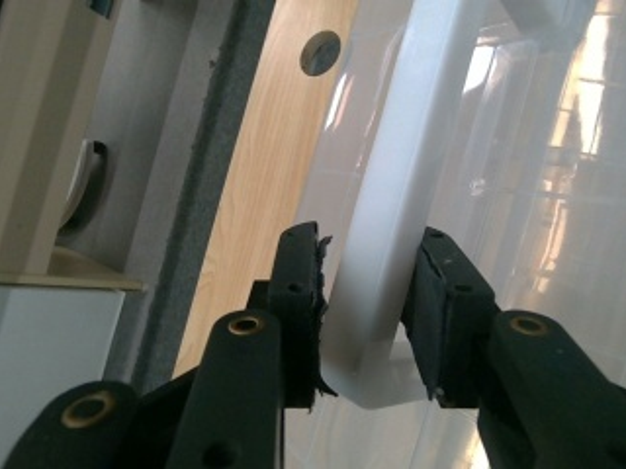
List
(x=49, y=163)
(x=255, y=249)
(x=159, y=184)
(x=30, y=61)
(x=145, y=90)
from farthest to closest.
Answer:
(x=145, y=90) → (x=159, y=184) → (x=49, y=163) → (x=30, y=61) → (x=255, y=249)

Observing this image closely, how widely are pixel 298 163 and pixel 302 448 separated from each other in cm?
26.6

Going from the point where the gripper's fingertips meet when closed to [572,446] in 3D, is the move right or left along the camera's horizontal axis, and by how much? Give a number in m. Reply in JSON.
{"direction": "right", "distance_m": 0.019}

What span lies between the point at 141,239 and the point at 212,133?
0.472 m

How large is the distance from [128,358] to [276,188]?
4.190 feet

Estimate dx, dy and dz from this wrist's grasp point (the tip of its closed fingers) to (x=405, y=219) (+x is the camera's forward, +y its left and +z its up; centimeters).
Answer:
(-2.1, -0.9, 1.0)

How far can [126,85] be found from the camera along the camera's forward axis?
1.773m

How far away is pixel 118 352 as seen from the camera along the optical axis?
1448 mm

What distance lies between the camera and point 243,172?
46.7 cm

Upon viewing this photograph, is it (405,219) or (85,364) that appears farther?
(85,364)

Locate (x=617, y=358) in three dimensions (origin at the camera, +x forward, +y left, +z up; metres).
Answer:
(0.246, -0.179, -0.073)

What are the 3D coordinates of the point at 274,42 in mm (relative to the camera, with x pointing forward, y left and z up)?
(475, 43, 216)

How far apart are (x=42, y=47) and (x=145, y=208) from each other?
600 mm

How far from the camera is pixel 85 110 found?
1249 mm

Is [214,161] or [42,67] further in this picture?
[214,161]

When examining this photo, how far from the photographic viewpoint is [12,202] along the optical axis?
1.155 meters

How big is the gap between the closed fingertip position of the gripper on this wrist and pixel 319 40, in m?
0.387

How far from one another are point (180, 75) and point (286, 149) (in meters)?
1.328

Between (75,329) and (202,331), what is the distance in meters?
1.088

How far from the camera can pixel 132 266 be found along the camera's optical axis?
5.112ft

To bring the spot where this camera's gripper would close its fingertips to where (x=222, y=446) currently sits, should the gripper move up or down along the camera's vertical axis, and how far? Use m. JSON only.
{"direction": "down", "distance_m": 0.018}

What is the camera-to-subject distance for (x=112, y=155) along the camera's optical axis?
1746 mm

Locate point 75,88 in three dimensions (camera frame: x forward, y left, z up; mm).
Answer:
(1216, 681, 418)

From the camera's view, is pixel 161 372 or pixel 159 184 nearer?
pixel 161 372

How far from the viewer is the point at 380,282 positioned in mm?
92

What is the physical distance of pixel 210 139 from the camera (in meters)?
1.431

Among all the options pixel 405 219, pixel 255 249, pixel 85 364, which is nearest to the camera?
pixel 405 219
